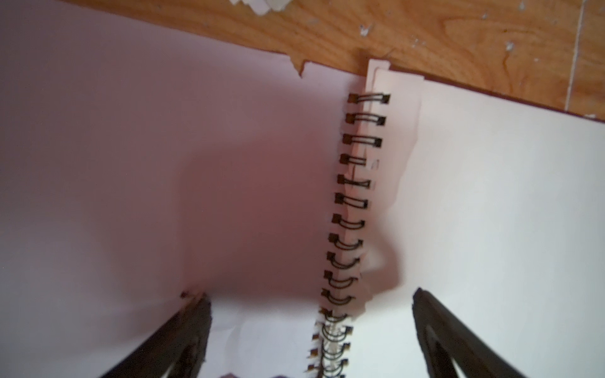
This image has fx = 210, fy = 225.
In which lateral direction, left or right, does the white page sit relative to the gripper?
Left, that's it.
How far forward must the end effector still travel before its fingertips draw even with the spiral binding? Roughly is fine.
Roughly 0.02 meters ahead of the tips.
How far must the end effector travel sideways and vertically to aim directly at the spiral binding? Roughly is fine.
Slide 0.02 meters to the right and 0.05 meters up.
